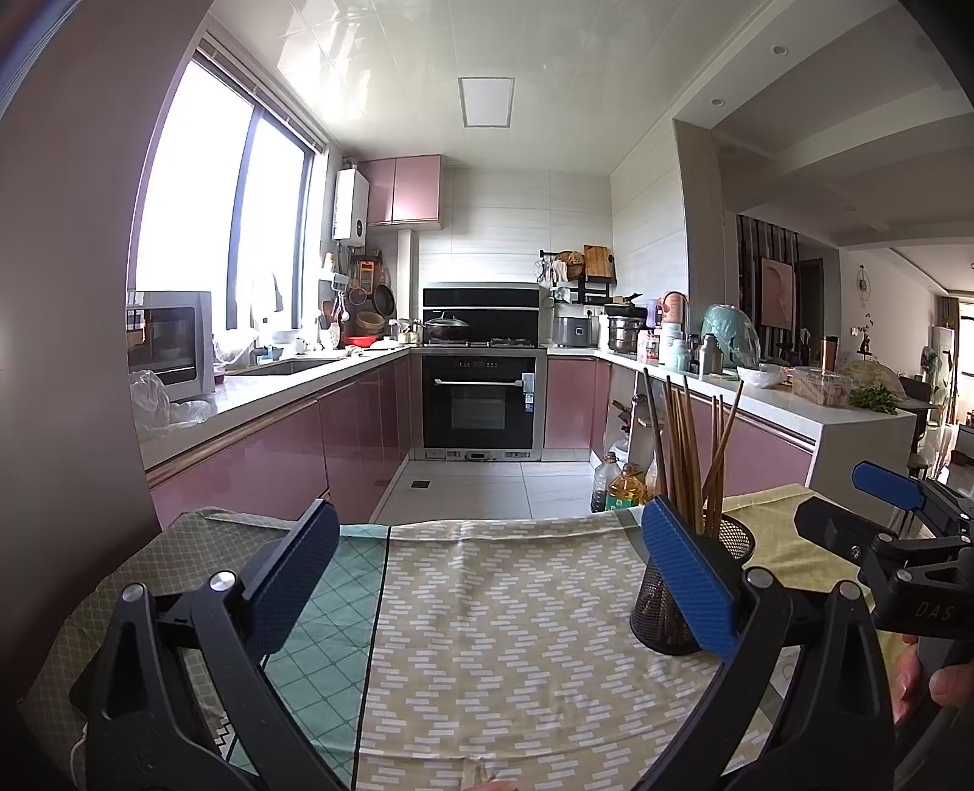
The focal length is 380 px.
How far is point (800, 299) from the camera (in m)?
2.965
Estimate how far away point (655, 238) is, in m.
2.018
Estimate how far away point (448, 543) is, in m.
0.377
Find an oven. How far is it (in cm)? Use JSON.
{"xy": [478, 404], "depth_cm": 247.1}
